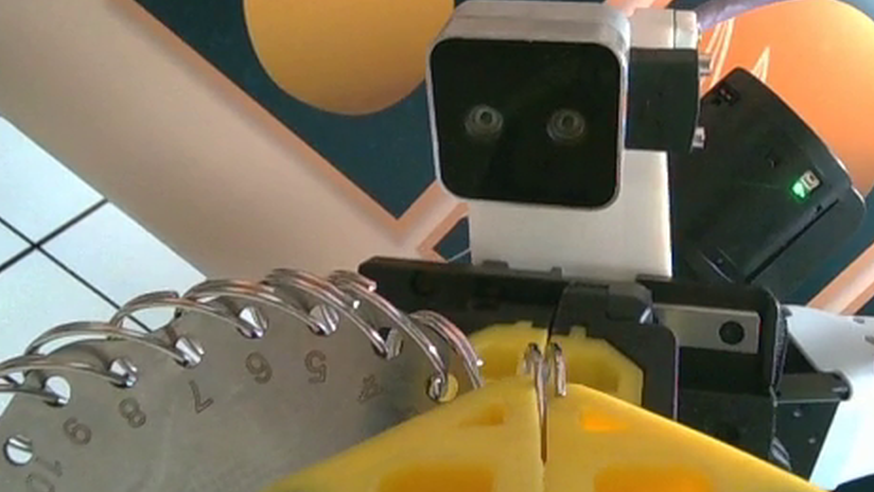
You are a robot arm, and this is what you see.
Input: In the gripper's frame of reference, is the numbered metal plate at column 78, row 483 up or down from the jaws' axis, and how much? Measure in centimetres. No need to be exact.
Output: Move the gripper 3 cm down.
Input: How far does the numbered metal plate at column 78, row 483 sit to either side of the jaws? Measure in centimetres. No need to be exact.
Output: Close to 7 cm to the left.
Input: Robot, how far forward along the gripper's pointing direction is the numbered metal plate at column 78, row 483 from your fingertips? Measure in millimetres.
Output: 12 mm in the pointing direction.
